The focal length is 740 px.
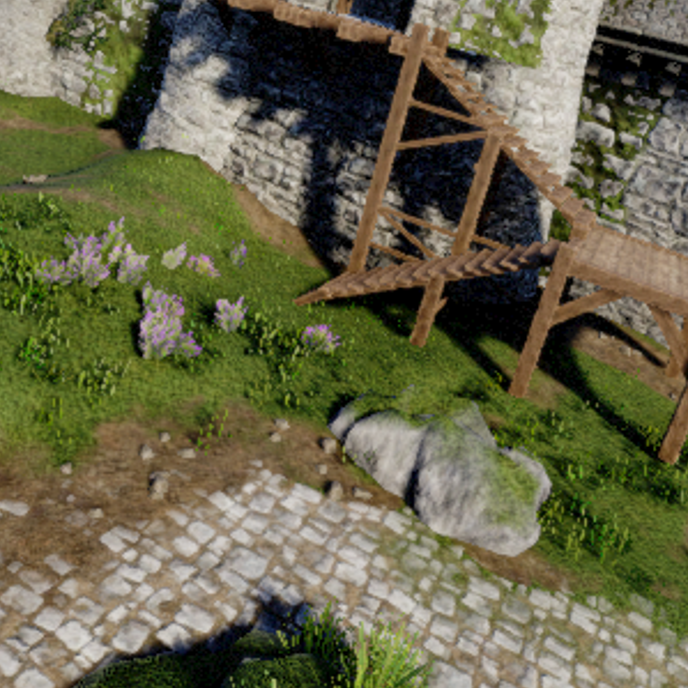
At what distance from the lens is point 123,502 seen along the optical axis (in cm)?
1034

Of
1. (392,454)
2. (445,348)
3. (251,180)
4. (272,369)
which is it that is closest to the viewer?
(392,454)

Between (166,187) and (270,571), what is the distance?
1133 cm

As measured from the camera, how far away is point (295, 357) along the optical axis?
48.5ft

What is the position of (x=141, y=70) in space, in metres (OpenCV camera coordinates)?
(-7.06, -9.56, 24.41)

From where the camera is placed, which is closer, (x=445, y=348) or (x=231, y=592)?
(x=231, y=592)

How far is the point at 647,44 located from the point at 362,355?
34.5ft

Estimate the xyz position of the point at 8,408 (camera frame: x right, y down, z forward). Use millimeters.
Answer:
(-4783, 819, 10912)

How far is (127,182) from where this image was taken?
17718 millimetres

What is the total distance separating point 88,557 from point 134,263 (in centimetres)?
673

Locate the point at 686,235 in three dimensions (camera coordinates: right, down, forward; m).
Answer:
(8.56, -2.77, 18.04)

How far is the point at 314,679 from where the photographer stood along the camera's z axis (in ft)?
25.6

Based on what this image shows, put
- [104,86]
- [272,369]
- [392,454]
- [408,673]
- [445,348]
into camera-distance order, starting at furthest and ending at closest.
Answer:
[104,86], [445,348], [272,369], [392,454], [408,673]

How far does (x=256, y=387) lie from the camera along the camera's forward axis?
13265mm

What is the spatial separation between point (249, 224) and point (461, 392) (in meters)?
7.65

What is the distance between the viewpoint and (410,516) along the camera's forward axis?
38.0 ft

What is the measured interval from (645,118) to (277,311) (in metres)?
10.5

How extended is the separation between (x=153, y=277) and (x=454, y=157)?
7.84 m

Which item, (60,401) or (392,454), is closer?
(60,401)

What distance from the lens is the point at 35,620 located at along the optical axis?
8.47 m

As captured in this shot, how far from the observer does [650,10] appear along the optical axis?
660 inches

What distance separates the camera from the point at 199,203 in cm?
1858

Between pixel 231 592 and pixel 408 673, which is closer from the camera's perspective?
pixel 408 673
